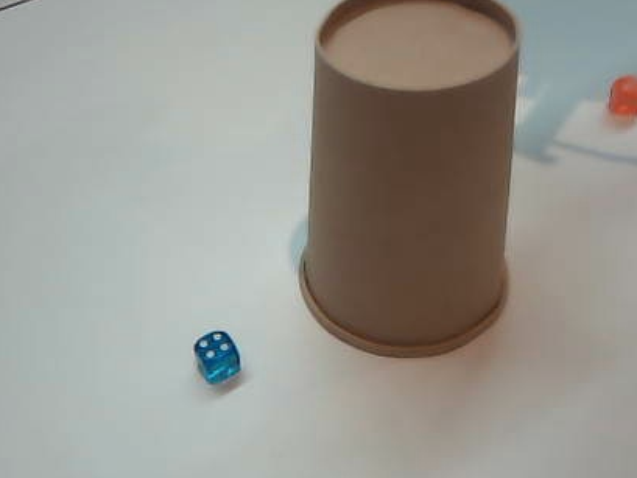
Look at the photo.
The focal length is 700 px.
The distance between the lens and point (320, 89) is 191 mm.
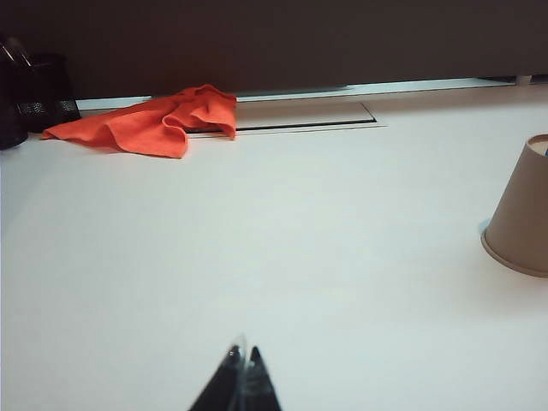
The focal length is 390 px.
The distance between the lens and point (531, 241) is 299 mm.
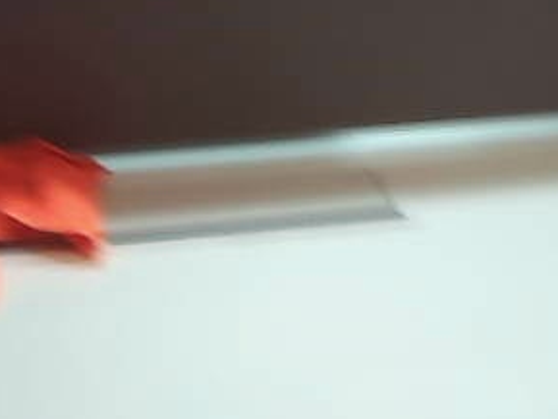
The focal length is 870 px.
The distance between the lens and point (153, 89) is 691 mm.
